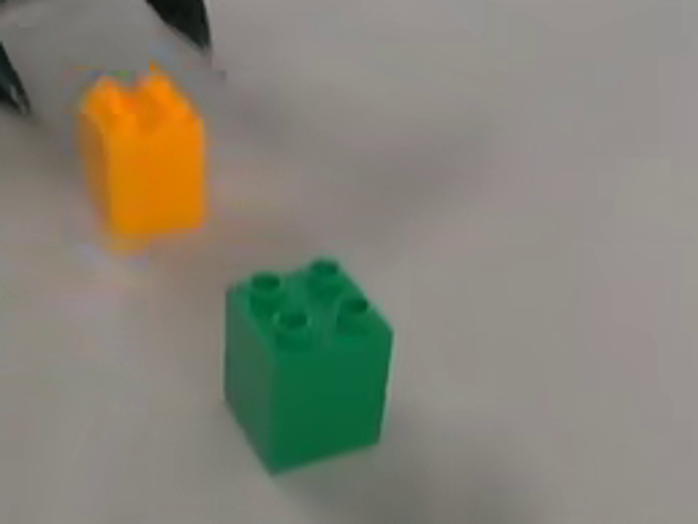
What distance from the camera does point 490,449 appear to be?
28.1 centimetres

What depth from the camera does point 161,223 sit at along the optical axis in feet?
1.153

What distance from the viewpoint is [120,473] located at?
263mm

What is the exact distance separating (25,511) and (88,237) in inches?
4.70

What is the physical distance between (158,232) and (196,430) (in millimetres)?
93

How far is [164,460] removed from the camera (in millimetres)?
268

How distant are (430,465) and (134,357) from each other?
0.090 metres

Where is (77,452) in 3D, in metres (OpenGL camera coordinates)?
(-0.069, -0.048, -0.269)

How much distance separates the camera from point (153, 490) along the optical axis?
260mm

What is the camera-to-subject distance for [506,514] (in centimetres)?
26.1

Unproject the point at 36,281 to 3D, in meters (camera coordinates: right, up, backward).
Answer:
(-0.096, -0.006, -0.327)

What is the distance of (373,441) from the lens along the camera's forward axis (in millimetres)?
277

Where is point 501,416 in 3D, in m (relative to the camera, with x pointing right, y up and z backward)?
(0.041, -0.042, -0.292)

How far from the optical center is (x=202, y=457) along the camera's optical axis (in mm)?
270

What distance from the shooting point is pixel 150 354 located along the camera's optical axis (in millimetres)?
303
